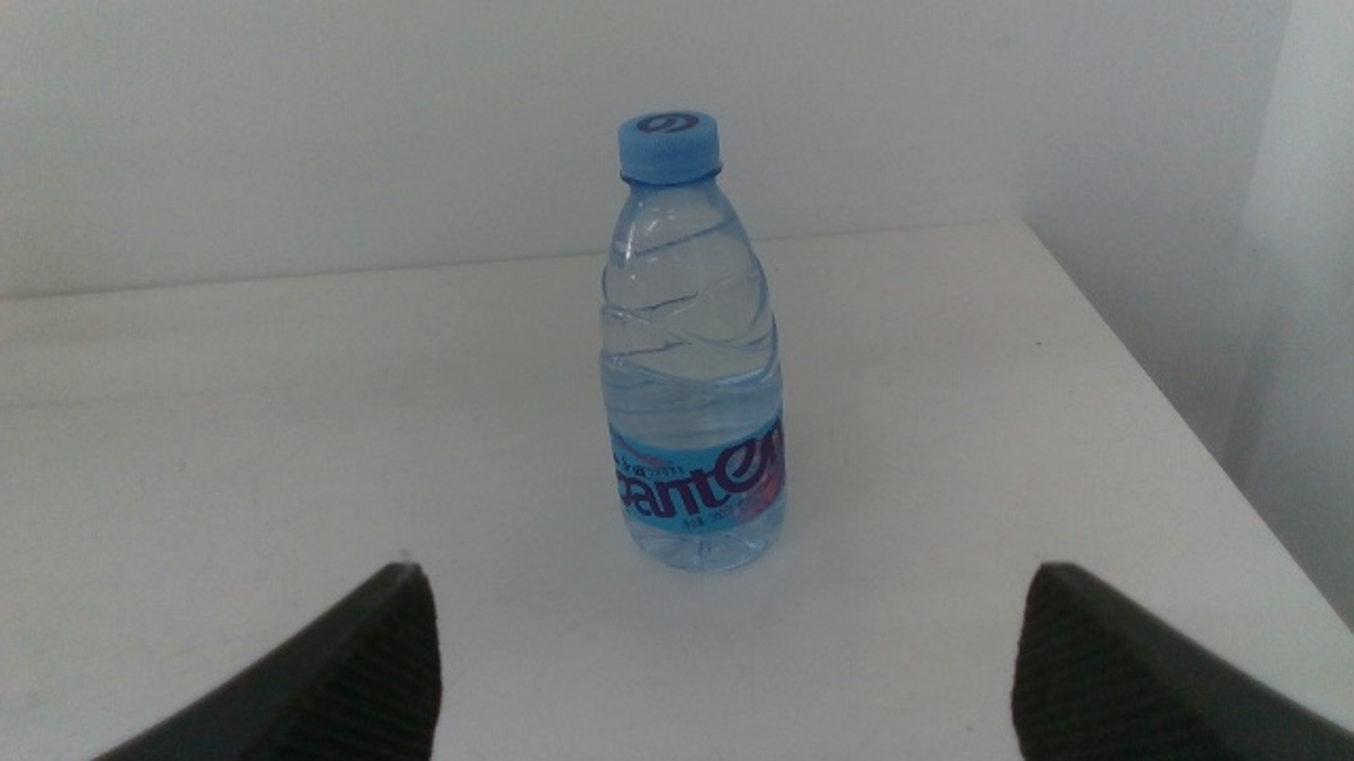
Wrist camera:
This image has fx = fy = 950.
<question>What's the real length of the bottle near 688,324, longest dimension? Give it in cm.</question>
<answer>16.6 cm.</answer>
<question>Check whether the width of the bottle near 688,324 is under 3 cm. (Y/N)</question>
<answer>N</answer>
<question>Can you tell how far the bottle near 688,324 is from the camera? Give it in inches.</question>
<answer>The bottle near 688,324 sits about 12.4 in away.</answer>
